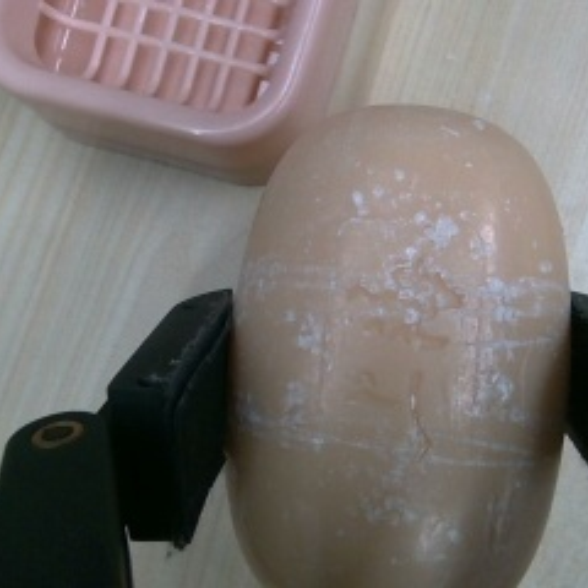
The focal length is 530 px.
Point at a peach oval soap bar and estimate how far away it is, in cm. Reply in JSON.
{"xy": [400, 356], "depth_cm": 7.2}
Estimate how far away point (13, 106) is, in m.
0.158
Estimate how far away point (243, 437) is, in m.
0.078
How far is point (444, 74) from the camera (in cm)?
15.5
